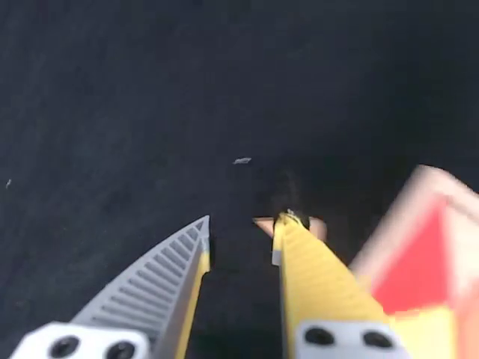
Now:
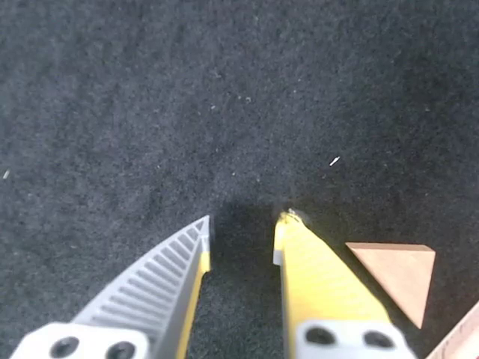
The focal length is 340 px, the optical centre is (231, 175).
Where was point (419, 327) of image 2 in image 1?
hidden
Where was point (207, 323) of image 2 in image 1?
hidden
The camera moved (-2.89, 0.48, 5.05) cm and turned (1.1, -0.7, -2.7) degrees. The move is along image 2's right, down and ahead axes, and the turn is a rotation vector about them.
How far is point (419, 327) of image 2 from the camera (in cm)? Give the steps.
In image 1: hidden, so can't triangulate
Depth by eye ≈ 14.4 cm
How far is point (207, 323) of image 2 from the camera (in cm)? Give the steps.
In image 1: hidden, so can't triangulate
Depth by eye ≈ 13.9 cm
